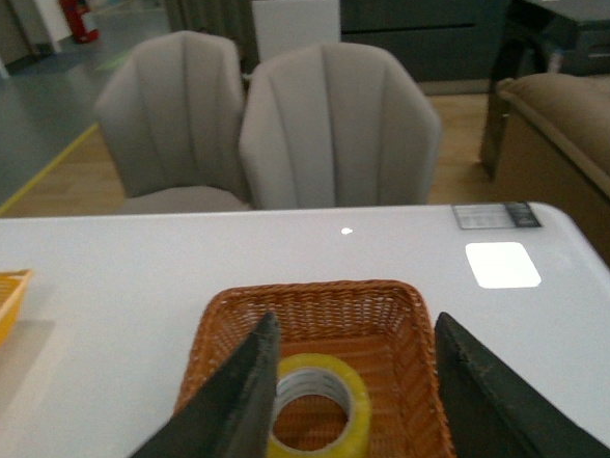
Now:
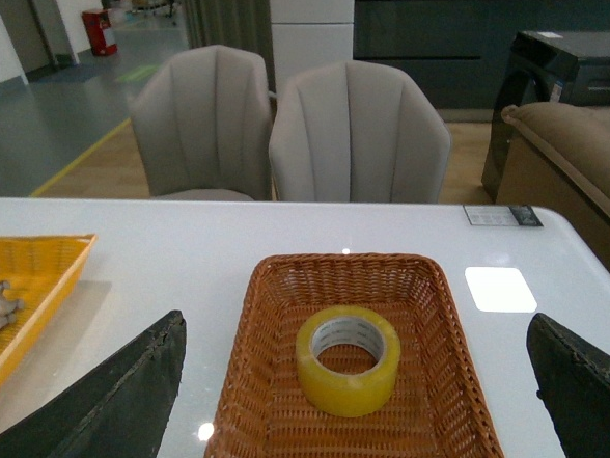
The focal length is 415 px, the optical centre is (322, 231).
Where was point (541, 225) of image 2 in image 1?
[539, 226]
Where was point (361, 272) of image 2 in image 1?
[331, 303]
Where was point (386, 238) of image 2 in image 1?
[366, 249]
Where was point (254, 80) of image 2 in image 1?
[225, 68]
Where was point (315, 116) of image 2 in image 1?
[291, 107]
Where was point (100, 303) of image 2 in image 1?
[40, 349]
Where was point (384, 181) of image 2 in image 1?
[370, 171]
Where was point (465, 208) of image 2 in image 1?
[454, 208]
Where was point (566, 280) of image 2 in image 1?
[569, 293]
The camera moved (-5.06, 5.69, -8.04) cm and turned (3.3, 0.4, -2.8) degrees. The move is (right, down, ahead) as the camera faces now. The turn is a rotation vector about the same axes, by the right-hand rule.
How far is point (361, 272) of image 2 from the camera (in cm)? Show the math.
Same point in image 1: (331, 303)
Lens distortion: small
Without the rotation = (331, 303) rotated by (-3.3, -0.4, 2.8) degrees = (324, 328)
Disparity in y = 328 − 272 = 56 px
Pixels from centre = 328 − 231 = 97 px
Depth = (focal length × move down − pixels from centre × move ahead) ÷ disparity = (415 × 5.69 − 97 × (-8.04)) ÷ 56 = (2361.35 − (-779.88)) ÷ 56 = 3141.23 ÷ 56 = 56.1 cm
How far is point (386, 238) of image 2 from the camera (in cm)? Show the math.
Same point in image 1: (366, 249)
Lens distortion: small
Without the rotation = (366, 249) rotated by (-3.3, -0.4, 2.8) degrees = (362, 275)
Disparity in y = 275 − 238 = 37 px
Pixels from centre = 275 − 231 = 44 px
Depth = (focal length × move down − pixels from centre × move ahead) ÷ disparity = (415 × 5.69 − 44 × (-8.04)) ÷ 37 = (2361.35 − (-353.76)) ÷ 37 = 2715.11 ÷ 37 = 73.4 cm
